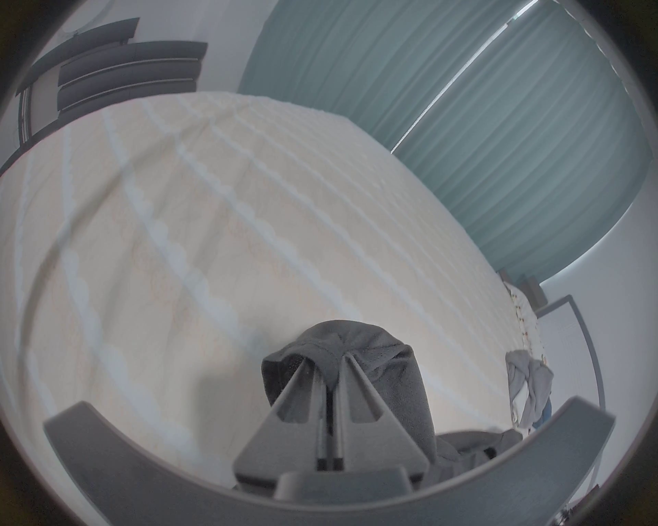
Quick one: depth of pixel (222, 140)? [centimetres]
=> 19.9
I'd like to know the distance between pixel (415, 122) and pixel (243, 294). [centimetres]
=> 138.8
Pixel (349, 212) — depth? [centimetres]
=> 25.3
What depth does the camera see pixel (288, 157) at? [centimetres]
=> 25.5
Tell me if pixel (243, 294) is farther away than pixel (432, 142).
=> No.
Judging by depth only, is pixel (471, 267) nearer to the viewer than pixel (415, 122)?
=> Yes.
